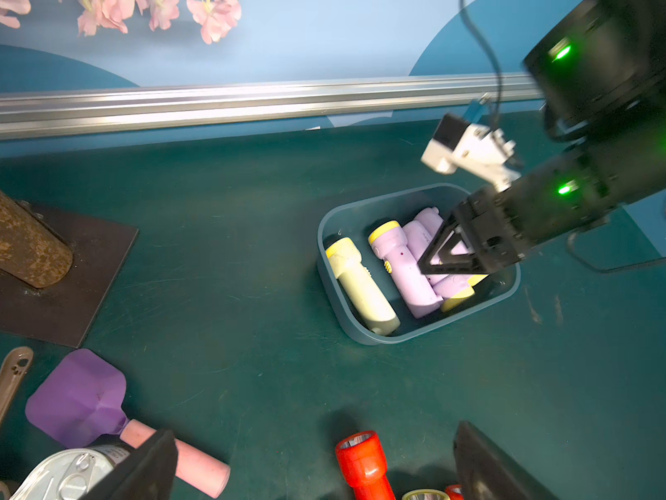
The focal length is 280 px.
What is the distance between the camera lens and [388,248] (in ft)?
1.182

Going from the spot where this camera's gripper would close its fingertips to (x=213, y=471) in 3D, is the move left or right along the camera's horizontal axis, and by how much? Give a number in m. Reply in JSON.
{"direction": "left", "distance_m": 0.099}

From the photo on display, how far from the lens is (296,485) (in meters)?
0.260

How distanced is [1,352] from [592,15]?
1.726 feet

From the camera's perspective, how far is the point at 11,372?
23.2cm

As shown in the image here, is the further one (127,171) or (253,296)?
(127,171)

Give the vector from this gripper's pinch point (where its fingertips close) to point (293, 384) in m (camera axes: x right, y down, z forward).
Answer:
(-0.038, 0.084, 0.206)

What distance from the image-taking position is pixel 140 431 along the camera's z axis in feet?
0.745

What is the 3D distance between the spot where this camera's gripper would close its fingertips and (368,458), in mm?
202

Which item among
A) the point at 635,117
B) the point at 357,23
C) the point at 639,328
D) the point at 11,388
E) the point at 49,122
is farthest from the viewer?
the point at 639,328

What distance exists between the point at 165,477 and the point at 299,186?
0.377 meters

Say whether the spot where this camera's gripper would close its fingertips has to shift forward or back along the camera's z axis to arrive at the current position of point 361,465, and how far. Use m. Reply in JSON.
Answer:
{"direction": "forward", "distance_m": 0.154}

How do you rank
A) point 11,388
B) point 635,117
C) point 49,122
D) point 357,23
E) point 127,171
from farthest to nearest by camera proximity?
point 357,23 → point 127,171 → point 49,122 → point 11,388 → point 635,117

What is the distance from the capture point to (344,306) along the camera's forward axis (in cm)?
27.7

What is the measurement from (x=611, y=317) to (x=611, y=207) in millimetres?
355

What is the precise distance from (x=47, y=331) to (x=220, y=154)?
28.6 cm

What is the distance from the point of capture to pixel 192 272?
326mm

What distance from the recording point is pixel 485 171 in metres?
0.268

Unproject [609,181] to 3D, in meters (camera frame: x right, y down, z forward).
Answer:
(0.181, -0.042, 0.201)

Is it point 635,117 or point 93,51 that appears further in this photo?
point 93,51

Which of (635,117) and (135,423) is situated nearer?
(635,117)

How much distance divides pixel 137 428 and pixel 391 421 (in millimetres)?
254

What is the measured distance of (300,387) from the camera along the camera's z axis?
0.299 metres

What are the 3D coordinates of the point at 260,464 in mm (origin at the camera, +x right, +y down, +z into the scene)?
(-72, 198, 260)

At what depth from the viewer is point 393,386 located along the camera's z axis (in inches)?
12.78

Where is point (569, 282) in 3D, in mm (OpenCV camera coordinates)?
(366, 49, 461)

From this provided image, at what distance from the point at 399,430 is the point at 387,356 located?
73mm
